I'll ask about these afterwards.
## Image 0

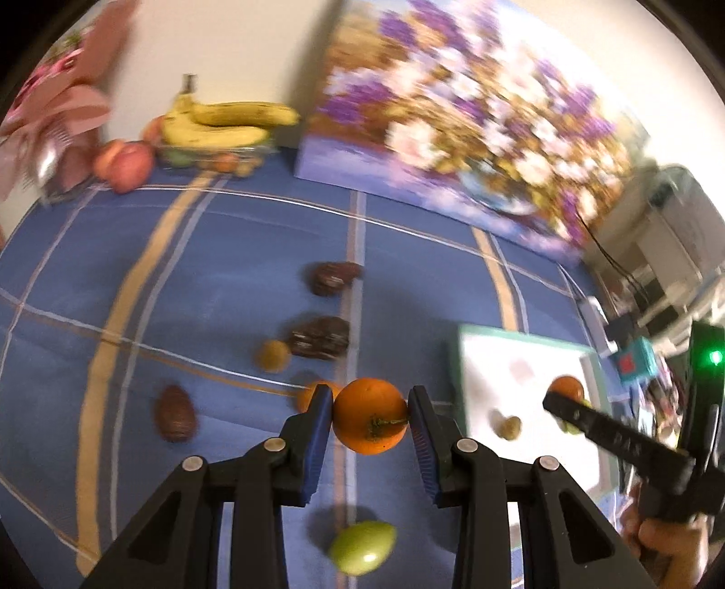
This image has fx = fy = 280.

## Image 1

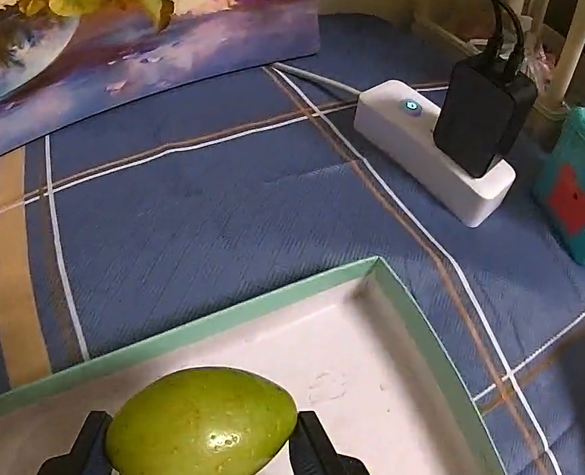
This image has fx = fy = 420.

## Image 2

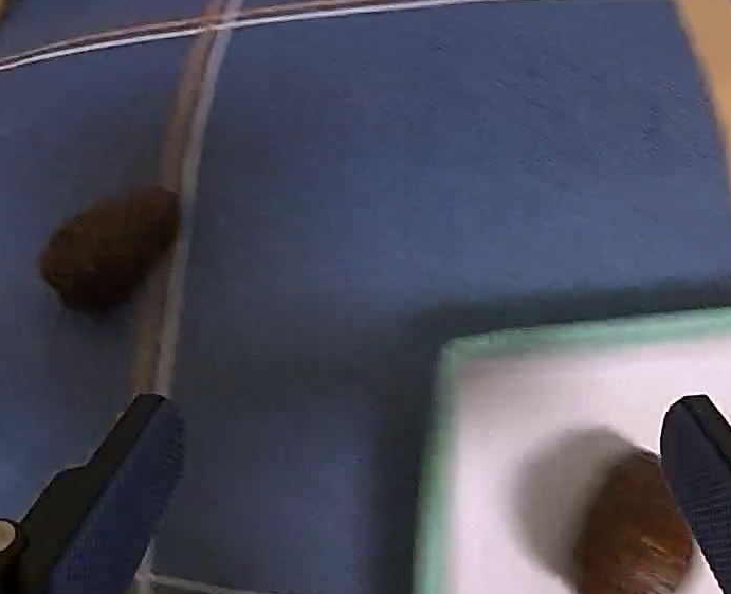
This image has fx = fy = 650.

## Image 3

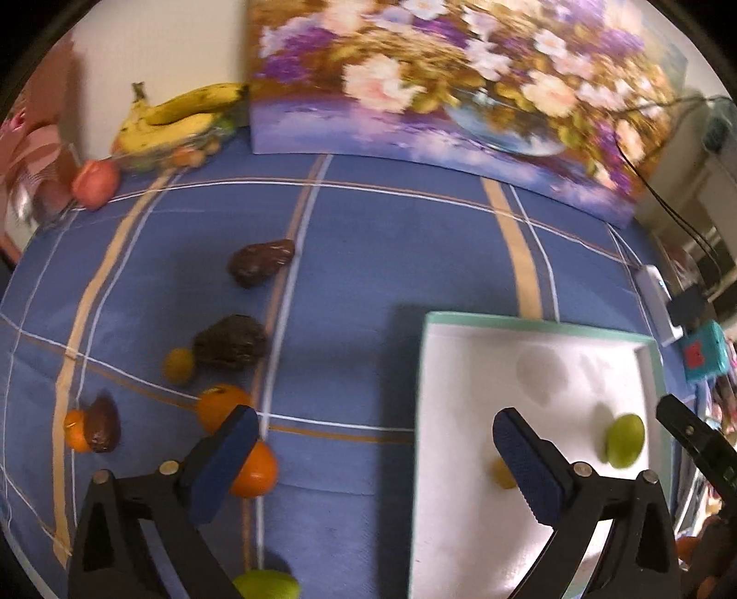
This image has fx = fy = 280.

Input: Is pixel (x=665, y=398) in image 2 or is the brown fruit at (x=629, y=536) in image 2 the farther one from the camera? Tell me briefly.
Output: Pixel (x=665, y=398) in image 2 is deeper.
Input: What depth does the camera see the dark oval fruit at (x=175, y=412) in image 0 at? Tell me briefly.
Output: I'd estimate 15.5 centimeters.
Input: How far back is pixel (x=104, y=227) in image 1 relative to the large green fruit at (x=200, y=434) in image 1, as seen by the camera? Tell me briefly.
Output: About 13.8 centimeters further away.
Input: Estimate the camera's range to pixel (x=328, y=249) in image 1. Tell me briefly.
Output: 22.9 centimeters or so.
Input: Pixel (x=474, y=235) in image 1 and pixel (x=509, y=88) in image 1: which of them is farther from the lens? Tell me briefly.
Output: Pixel (x=474, y=235) in image 1, by depth.
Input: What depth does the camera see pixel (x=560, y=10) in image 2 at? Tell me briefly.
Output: 23.0 centimeters, roughly.
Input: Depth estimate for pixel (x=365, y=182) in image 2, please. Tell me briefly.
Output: That's 22.1 centimeters.
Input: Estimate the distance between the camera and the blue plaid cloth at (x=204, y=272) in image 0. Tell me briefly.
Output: Somewhere near 24.3 centimeters.
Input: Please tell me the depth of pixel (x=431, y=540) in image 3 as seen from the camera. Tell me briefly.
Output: The camera is 14.3 centimeters from pixel (x=431, y=540) in image 3.
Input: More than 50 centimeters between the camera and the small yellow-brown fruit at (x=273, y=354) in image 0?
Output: no
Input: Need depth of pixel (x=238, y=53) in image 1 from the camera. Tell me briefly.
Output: Estimated at 32.9 centimeters.
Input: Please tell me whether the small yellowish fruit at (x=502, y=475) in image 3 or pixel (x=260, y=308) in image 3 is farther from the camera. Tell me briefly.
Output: That's pixel (x=260, y=308) in image 3.
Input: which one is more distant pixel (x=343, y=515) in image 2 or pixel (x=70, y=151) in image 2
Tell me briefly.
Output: I think pixel (x=70, y=151) in image 2.
